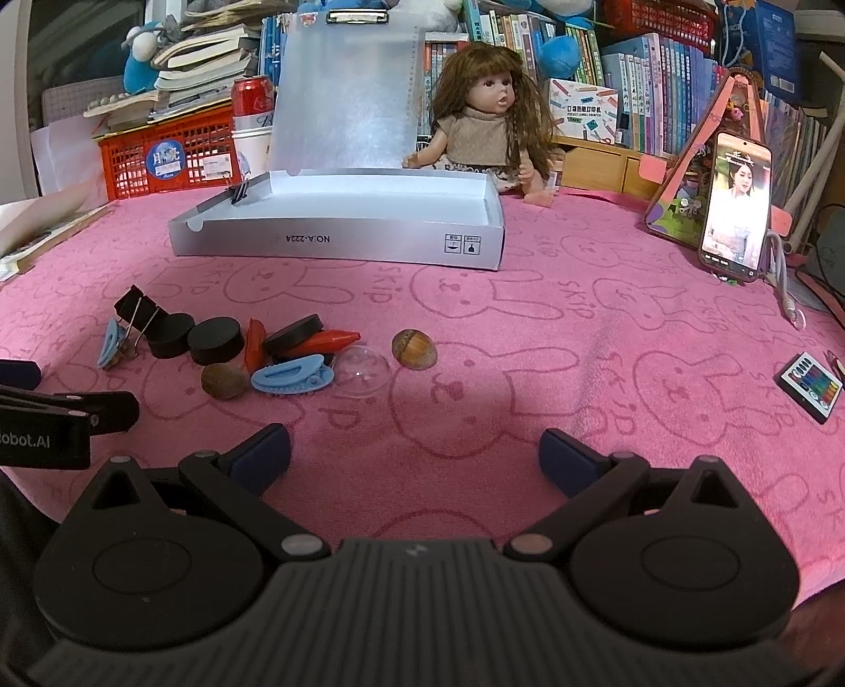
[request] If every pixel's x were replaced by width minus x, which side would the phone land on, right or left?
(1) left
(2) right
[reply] (1) left
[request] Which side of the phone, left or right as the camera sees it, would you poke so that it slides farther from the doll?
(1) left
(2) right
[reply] (1) left
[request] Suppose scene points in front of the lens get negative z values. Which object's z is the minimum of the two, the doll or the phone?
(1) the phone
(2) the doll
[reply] (2) the doll
